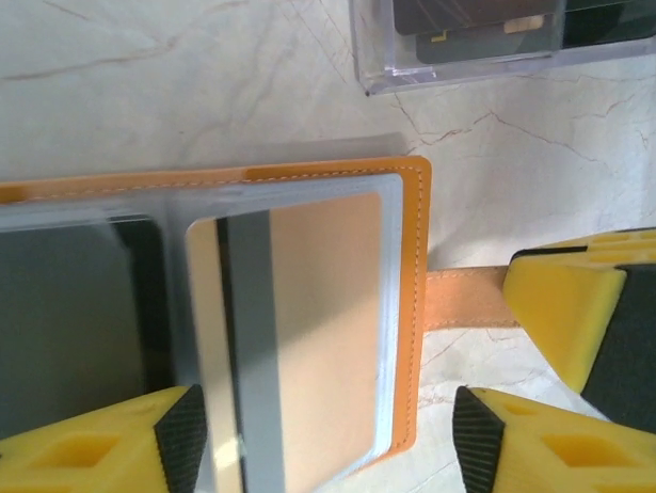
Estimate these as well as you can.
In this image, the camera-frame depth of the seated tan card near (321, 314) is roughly 108 mm.
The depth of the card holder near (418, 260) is 130 mm.
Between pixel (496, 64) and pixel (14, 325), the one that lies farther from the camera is pixel (496, 64).
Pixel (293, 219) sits 97 mm from the camera.
